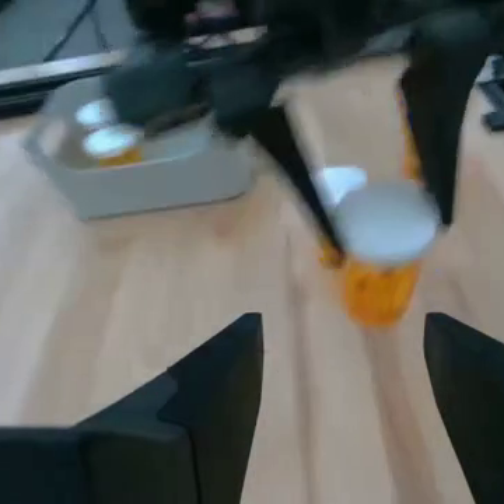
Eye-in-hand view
would 20 centimeters of forward travel leave the gripper short of the bottle at pixel (382, 259)
Options: No | Yes
No

how much do we shift the wrist sideways to center the fingers on the bottle at pixel (382, 259)
Options: left: 2.1 centimeters | right: 2.1 centimeters
right: 2.1 centimeters

